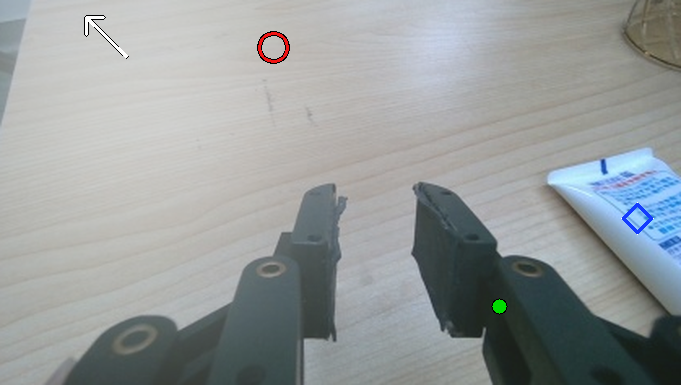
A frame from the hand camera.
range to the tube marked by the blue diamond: 147 mm
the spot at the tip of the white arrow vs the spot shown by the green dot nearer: the spot shown by the green dot
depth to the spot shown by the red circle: 239 mm
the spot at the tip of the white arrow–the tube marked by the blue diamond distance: 360 mm
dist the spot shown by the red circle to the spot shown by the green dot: 221 mm
